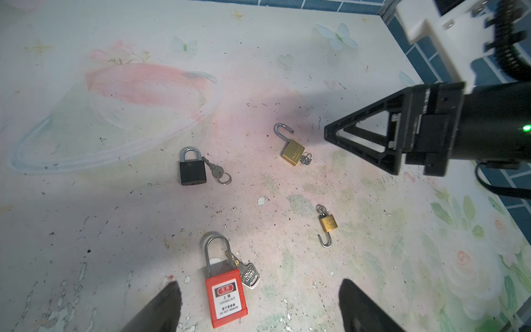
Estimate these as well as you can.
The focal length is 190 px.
Measuring how far the brass padlock seen at (292, 153) is from the black padlock seen at (192, 167), with the tape's end hooked on the brass padlock seen at (292, 153), which way does the tape run across the photo: left or right? Answer: left
Looking from the camera, where would a wedge on the black padlock seen at (192, 167) stop it from drifting sideways into the brass padlock seen at (292, 153), right or left? Answer: right
